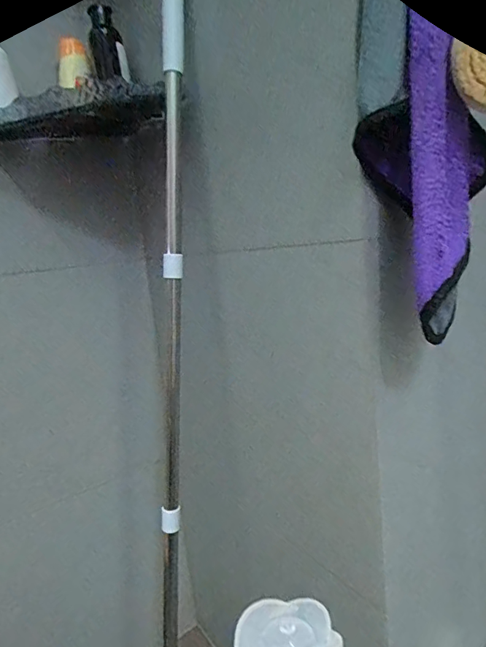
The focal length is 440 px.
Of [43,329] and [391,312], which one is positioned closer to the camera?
[391,312]

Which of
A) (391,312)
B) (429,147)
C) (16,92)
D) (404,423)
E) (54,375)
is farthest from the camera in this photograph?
(54,375)

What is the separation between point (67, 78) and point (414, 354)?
2.164 feet

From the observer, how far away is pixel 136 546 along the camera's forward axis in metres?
0.901

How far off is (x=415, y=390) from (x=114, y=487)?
0.637 m

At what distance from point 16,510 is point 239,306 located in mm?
539

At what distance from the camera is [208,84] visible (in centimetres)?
55.6

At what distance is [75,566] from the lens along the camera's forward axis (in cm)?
84.1

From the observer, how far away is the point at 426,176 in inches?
13.26

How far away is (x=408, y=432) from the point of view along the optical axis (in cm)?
48.1

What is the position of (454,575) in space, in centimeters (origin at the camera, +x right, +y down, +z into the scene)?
(28.6, 34.0, 58.6)

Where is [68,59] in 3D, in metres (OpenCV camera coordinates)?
(-0.275, -0.416, 0.686)

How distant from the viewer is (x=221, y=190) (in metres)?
0.595

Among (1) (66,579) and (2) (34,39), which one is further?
(1) (66,579)

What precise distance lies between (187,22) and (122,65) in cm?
16.8

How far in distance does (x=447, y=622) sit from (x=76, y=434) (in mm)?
650

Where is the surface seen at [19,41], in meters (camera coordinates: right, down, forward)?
(-0.317, -0.401, 0.620)

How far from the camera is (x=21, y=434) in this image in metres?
0.735

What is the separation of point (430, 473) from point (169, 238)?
17.08 inches

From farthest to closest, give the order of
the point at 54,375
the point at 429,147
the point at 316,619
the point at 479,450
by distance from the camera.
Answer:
the point at 54,375 → the point at 479,450 → the point at 429,147 → the point at 316,619

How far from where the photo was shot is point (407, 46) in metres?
0.344

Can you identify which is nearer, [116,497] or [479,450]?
[479,450]

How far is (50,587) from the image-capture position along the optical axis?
0.822 m
